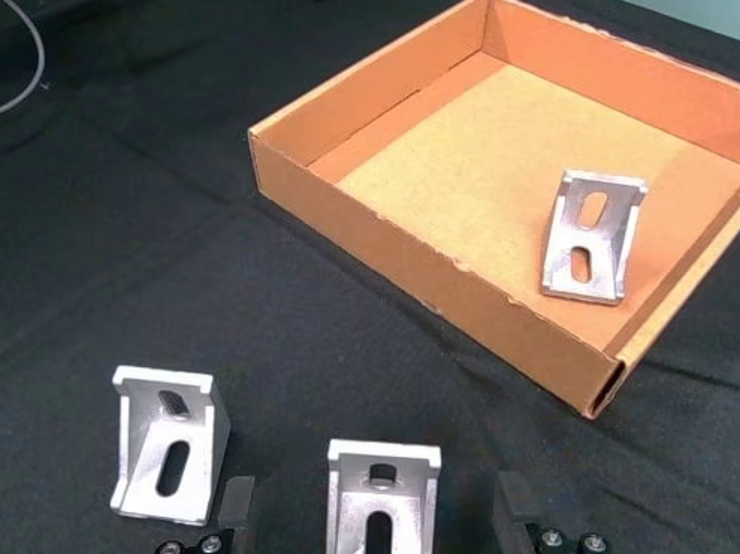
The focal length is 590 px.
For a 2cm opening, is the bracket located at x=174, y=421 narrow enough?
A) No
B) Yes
A
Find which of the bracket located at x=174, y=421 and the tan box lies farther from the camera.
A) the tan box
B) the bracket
A
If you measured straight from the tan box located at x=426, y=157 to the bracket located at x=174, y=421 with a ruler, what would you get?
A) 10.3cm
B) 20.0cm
B
